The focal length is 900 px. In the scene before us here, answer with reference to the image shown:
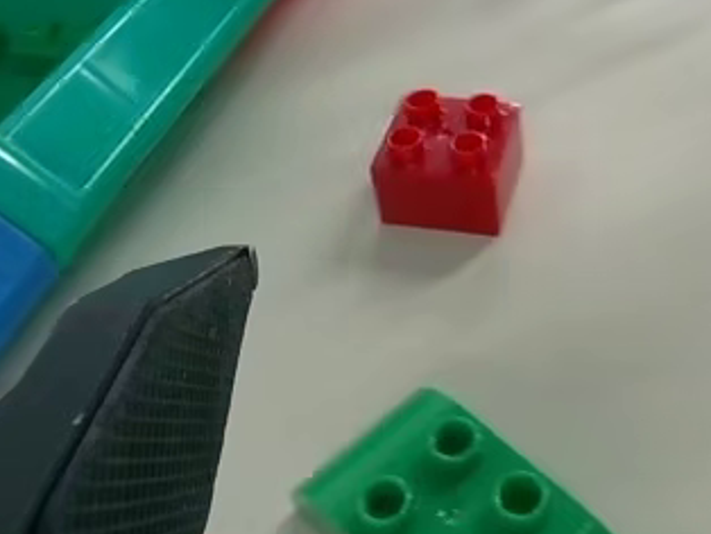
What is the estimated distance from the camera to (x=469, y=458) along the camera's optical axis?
0.488 feet

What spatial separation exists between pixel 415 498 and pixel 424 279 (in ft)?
0.242

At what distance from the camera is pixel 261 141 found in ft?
0.863

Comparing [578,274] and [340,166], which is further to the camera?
[340,166]

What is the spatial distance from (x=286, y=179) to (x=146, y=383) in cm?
17.8

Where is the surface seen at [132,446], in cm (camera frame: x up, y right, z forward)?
(-1.4, -1.7, 7.2)

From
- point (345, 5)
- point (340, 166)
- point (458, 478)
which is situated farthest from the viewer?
point (345, 5)

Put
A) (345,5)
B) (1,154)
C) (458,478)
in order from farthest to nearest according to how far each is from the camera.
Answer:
1. (345,5)
2. (1,154)
3. (458,478)

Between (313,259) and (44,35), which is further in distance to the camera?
(44,35)

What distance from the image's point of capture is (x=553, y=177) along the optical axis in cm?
22.7

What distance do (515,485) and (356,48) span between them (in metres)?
0.179

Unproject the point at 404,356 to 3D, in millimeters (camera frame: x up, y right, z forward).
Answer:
(-20, 11, 198)

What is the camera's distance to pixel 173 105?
23.1 cm

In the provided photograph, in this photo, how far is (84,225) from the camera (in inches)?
8.10

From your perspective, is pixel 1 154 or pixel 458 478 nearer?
pixel 458 478

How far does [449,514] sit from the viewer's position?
0.146 metres

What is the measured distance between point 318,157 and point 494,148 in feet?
0.200

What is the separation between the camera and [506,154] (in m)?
0.210

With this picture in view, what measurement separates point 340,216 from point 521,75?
0.236ft

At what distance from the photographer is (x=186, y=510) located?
0.083m

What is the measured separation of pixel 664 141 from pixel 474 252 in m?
0.061

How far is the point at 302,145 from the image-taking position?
0.847 ft

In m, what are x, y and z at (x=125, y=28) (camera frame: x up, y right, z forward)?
(0.060, -0.056, 0.231)
